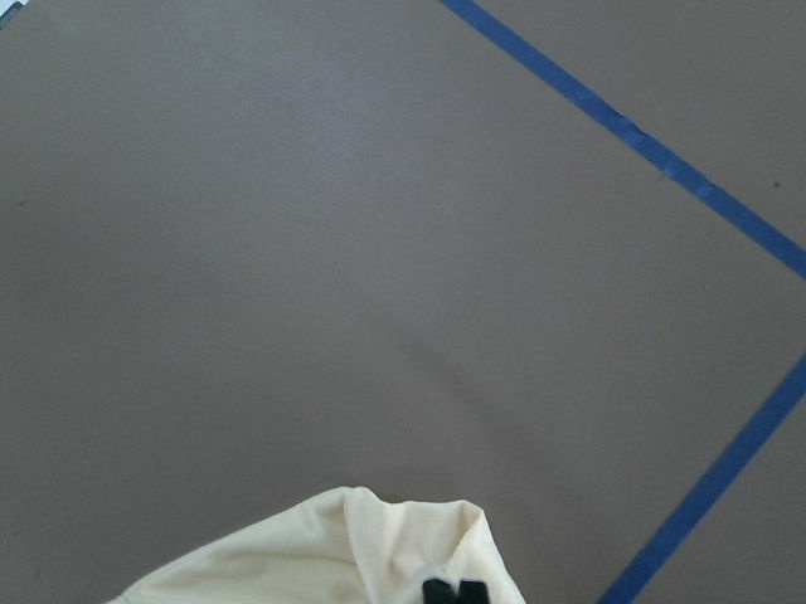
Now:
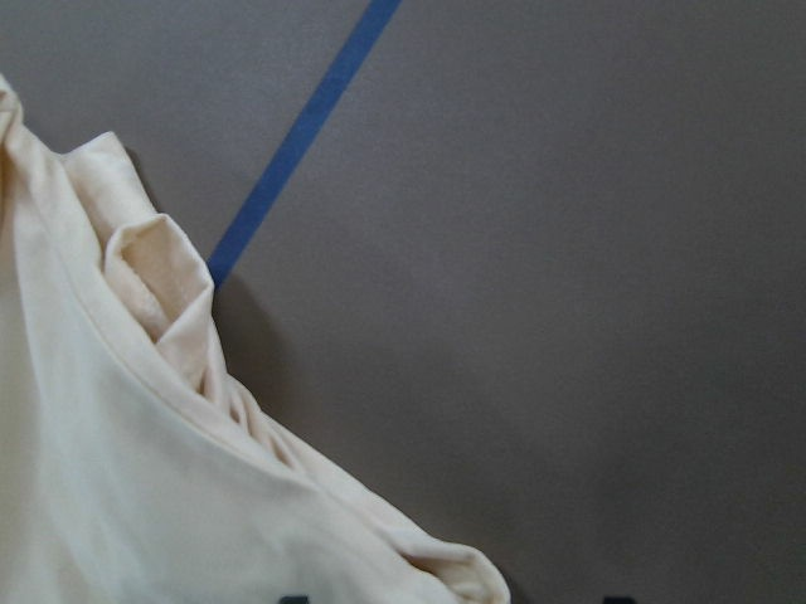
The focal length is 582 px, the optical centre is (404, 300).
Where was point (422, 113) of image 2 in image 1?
[767, 552]
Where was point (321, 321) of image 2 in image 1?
out of view
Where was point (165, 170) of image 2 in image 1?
[514, 538]
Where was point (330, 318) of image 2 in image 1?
out of view
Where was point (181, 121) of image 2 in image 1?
[533, 494]
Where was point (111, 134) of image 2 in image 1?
[473, 501]
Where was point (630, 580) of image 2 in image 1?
out of view
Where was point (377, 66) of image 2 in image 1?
[729, 497]
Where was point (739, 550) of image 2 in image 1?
out of view
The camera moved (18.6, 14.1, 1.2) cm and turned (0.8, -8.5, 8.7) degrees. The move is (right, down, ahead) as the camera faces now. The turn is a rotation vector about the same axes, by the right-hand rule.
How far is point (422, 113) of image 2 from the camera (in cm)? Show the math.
In image 1: (767, 552)
Lens distortion: small
Without the rotation = (767, 552) rotated by (-0.8, 8.5, -8.7) degrees = (944, 520)
Disparity in x = 944 - 422 = 522 px
Pixels from centre = 944 - 404 = 540 px
Depth = (focal length × move right - pixels from centre × move ahead) / disparity = (582 × 18.6 - 540 × 1.2) / 522 = (10825.2 - 648) / 522 = 10177.2 / 522 = 19.5 cm
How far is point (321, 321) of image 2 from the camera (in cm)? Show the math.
In image 1: out of view, so can't triangulate
Depth ≈ 19.4 cm
